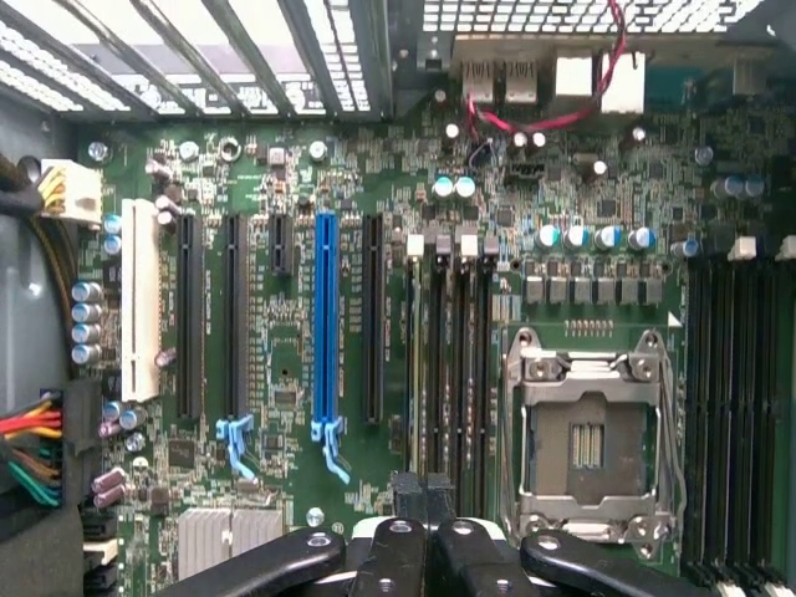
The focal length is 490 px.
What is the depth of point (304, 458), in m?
0.225
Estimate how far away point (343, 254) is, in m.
0.224
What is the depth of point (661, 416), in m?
0.219
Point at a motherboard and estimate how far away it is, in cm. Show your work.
Pixel: (338, 307)
Opposite edges: (77, 357), (687, 330)
Size in pixels = √((687 - 77)² + (357 - 330)²) = 611 px
True size ≈ 27.6 cm
Distance = focal length × true size / size in pixels = 490 × 27.6 / 611 = 22.1 cm
